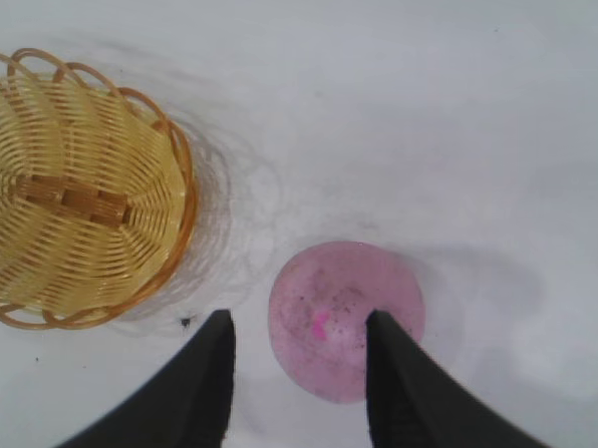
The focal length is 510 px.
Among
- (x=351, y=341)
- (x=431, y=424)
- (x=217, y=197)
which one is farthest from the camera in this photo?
(x=217, y=197)

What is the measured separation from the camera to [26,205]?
10.65 inches

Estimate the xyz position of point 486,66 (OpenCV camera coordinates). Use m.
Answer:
(0.084, -0.071, 0.230)

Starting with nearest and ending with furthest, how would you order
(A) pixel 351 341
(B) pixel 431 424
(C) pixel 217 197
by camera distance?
(B) pixel 431 424 < (A) pixel 351 341 < (C) pixel 217 197

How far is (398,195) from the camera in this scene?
9.01 inches

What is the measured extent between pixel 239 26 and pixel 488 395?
21.0 cm

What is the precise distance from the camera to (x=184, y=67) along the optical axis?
0.892ft

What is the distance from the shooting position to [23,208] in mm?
270

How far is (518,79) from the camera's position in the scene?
225 millimetres

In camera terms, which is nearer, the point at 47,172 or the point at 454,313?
the point at 454,313

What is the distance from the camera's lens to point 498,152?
0.726 ft

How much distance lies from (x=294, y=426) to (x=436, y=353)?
0.07 m

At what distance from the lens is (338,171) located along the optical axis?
239 mm

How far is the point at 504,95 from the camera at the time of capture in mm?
226

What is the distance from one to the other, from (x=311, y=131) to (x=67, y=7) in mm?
171

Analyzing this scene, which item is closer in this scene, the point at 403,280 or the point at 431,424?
the point at 431,424

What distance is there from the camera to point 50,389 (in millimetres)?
257

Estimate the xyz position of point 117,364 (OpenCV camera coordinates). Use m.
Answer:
(-0.087, 0.067, 0.250)

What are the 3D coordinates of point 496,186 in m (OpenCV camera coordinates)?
(0.084, -0.016, 0.219)

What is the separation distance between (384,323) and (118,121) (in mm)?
188

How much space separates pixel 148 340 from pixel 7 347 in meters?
0.08

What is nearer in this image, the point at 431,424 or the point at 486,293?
the point at 431,424

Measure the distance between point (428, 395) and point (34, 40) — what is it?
310 millimetres
